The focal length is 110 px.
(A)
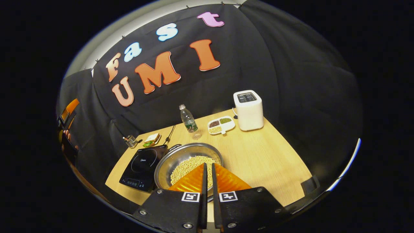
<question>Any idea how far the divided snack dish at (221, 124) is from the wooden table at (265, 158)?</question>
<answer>As the crow flies, the divided snack dish at (221, 124) to the wooden table at (265, 158) is 13.6in.</answer>
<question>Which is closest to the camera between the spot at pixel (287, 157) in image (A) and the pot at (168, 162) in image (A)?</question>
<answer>Looking at the spot at pixel (287, 157) in image (A) and the pot at (168, 162) in image (A), the camera sits closer to the spot at pixel (287, 157) in image (A).</answer>
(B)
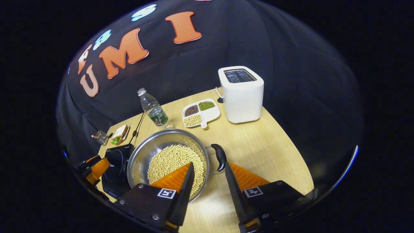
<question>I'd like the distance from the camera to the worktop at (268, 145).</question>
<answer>The picture puts the worktop at (268, 145) at a depth of 10.4in.</answer>
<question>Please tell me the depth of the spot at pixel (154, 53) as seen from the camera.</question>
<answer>Seen from the camera, the spot at pixel (154, 53) lies at a depth of 16.7in.</answer>
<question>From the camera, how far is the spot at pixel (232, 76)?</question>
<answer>The spot at pixel (232, 76) sits 12.6in from the camera.</answer>
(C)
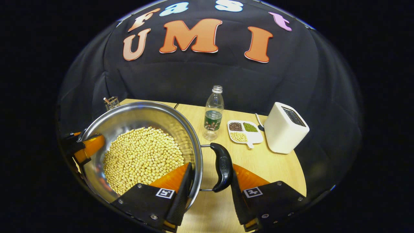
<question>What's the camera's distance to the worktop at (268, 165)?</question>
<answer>The worktop at (268, 165) sits 11.7in from the camera.</answer>
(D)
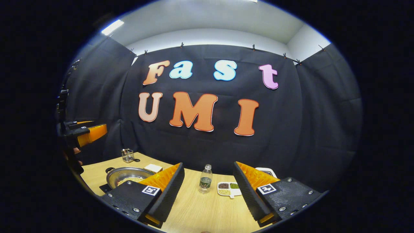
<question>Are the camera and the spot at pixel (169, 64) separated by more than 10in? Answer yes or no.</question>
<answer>yes</answer>
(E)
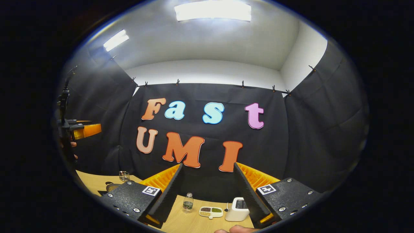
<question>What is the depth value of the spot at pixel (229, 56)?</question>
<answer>The depth of the spot at pixel (229, 56) is 84.9in.</answer>
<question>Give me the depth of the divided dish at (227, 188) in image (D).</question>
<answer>The divided dish at (227, 188) in image (D) appears at a camera distance of 18.7in.</answer>
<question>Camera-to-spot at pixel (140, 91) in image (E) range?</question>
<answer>The z-distance from the camera to the spot at pixel (140, 91) in image (E) is 48.4in.</answer>
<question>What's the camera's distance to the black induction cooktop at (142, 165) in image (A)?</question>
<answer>Seen from the camera, the black induction cooktop at (142, 165) in image (A) lies at a depth of 15.6in.</answer>
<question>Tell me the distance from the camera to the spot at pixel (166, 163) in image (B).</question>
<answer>The distance from the camera to the spot at pixel (166, 163) in image (B) is 11.0in.</answer>
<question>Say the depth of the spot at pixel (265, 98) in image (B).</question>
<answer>The z-distance from the camera to the spot at pixel (265, 98) in image (B) is 28.7in.</answer>
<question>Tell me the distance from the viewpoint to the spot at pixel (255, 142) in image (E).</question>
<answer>The distance between the lens and the spot at pixel (255, 142) in image (E) is 32.3in.</answer>
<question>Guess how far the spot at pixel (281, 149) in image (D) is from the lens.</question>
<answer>The estimated depth of the spot at pixel (281, 149) in image (D) from the camera is 26.8in.</answer>
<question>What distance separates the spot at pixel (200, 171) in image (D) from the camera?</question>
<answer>The camera sees the spot at pixel (200, 171) in image (D) at a depth of 30.0in.</answer>
